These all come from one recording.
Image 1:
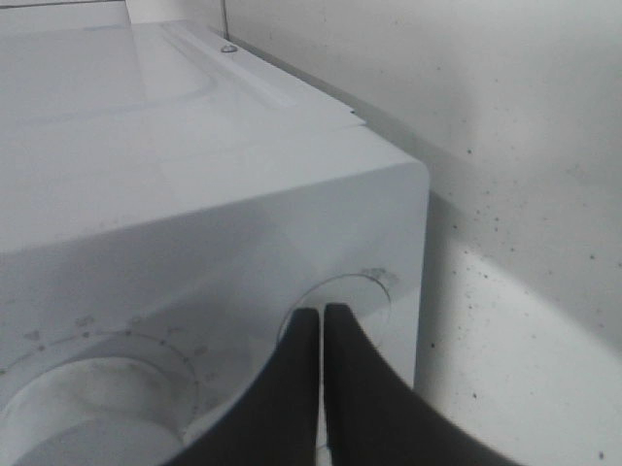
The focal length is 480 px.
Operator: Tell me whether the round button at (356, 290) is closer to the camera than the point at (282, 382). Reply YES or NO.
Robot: NO
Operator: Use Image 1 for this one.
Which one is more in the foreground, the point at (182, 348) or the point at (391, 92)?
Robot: The point at (182, 348)
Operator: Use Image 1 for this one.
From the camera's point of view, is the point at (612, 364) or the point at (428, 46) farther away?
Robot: The point at (428, 46)
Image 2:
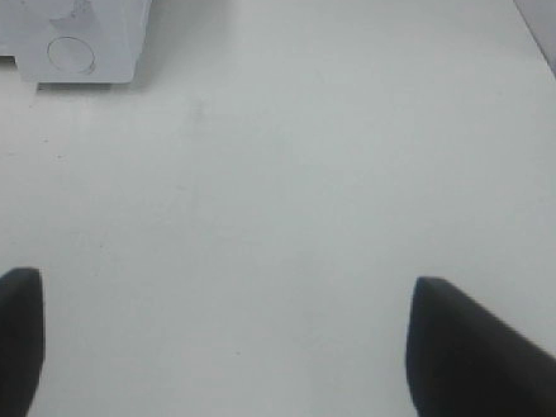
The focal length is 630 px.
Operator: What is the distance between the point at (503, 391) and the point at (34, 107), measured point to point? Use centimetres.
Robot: 48.0 centimetres
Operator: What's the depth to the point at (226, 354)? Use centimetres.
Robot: 38.0 centimetres
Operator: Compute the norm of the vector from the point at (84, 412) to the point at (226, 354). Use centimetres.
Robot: 8.4 centimetres
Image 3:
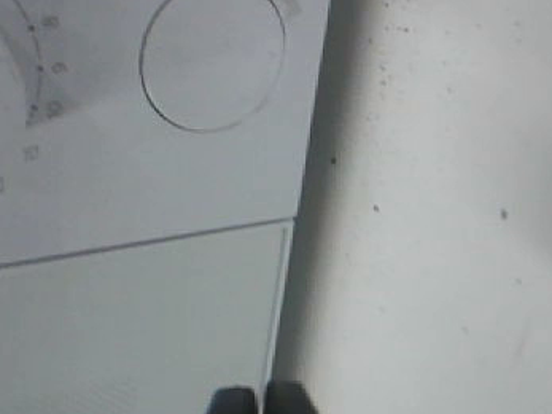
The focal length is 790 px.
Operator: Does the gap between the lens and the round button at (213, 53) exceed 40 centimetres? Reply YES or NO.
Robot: NO
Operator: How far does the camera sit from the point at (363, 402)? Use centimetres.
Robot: 20.6 centimetres
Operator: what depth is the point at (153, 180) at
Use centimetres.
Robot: 18.0 centimetres
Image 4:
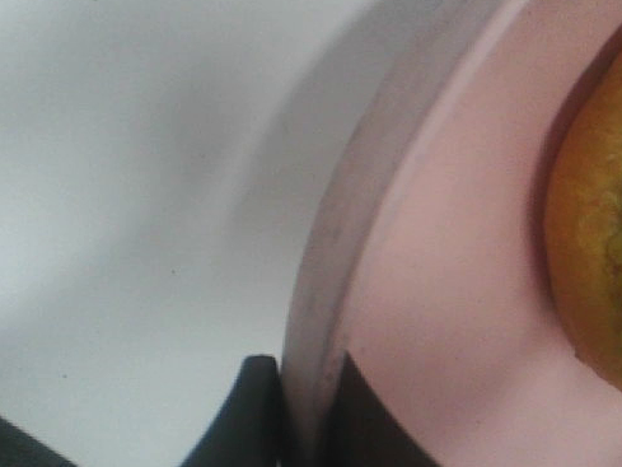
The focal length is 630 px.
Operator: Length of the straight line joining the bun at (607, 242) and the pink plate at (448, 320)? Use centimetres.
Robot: 3.8 centimetres
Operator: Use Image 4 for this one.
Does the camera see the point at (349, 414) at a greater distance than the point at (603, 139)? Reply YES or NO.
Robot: NO
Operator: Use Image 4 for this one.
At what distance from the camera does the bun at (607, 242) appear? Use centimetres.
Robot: 14.5 centimetres
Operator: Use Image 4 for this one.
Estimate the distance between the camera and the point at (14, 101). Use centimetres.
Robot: 14.7 centimetres
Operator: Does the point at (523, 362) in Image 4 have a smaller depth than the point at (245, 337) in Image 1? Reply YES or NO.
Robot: NO
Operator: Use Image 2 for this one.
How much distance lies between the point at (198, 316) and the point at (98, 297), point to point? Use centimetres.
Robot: 6.5 centimetres
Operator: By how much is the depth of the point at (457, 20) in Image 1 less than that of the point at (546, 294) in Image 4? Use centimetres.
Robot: 3.5 centimetres
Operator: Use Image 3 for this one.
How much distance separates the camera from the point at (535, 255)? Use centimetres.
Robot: 15.2 centimetres
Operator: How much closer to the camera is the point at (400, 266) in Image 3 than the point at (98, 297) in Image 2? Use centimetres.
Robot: 21.0 centimetres
